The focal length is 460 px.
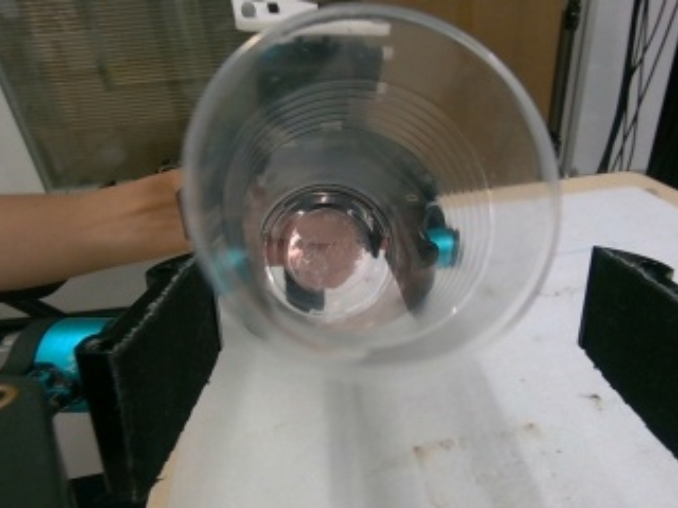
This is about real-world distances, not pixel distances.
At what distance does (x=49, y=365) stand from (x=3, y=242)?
0.376 m

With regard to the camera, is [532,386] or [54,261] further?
[54,261]

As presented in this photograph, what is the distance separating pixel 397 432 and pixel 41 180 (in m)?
2.560

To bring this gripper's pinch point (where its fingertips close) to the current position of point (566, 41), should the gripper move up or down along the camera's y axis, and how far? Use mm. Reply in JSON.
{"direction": "up", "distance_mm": 828}

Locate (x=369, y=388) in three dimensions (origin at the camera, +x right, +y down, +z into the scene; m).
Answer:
(0.021, 0.091, 0.310)

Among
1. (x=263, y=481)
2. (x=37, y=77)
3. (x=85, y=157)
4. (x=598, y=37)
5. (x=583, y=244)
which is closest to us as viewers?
(x=263, y=481)

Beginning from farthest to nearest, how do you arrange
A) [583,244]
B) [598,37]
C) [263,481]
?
1. [598,37]
2. [583,244]
3. [263,481]

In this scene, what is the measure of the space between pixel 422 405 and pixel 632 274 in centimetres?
22.8

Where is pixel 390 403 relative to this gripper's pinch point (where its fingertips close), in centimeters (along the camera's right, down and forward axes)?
(2.2, 9.0, 18.4)

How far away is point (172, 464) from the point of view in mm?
271

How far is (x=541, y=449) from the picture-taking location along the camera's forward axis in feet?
0.837

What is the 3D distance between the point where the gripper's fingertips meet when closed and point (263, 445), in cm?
20.7

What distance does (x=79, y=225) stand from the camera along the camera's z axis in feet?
1.205

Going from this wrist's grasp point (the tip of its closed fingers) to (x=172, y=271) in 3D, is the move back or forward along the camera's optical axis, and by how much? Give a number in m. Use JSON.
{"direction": "back", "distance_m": 0.027}

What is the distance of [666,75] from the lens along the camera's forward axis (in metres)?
1.209

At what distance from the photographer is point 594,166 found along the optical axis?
1940 mm

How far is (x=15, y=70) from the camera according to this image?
6.773 ft

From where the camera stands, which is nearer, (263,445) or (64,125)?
(263,445)

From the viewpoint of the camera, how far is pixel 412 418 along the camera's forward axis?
284 mm

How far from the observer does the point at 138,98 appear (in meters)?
2.203

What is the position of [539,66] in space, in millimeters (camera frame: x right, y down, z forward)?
(780, -730, 1761)

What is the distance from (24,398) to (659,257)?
0.488m

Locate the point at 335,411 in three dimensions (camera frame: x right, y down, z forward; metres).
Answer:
(-0.002, 0.101, 0.295)

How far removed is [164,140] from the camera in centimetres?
230.6

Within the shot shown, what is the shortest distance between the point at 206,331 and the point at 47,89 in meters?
2.519

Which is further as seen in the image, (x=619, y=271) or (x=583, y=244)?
(x=583, y=244)

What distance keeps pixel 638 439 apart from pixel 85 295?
74.11 inches
